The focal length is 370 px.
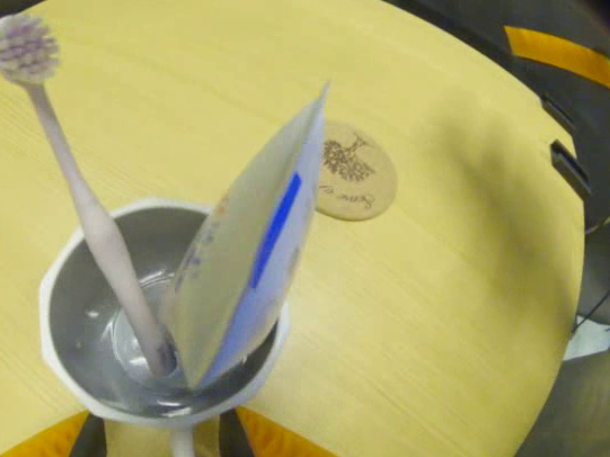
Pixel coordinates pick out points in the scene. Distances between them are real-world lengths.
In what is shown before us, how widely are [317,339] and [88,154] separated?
0.675 ft

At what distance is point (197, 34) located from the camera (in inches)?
12.13

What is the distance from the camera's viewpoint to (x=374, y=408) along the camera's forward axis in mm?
191

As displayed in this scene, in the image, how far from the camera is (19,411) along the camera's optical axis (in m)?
0.13

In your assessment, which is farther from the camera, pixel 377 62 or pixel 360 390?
pixel 377 62

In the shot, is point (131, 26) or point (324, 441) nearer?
point (324, 441)

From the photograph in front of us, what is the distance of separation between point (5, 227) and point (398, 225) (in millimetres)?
270

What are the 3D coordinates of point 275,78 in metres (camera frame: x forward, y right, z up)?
(0.296, -0.014, 0.149)

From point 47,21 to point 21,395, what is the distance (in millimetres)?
447

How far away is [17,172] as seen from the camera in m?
0.19

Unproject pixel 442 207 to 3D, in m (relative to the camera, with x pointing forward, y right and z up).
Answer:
(0.275, 0.113, 0.021)

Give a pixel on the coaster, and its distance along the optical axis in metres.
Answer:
(356, 170), 0.265 metres

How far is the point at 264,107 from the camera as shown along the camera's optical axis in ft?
0.90

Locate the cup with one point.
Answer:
[82, 329]

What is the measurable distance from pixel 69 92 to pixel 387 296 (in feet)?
0.99

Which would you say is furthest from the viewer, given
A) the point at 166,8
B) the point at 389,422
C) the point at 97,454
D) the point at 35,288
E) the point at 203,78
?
the point at 166,8

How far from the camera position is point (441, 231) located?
264 mm

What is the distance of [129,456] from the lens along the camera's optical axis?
13.7 centimetres

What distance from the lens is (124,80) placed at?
10.09 inches
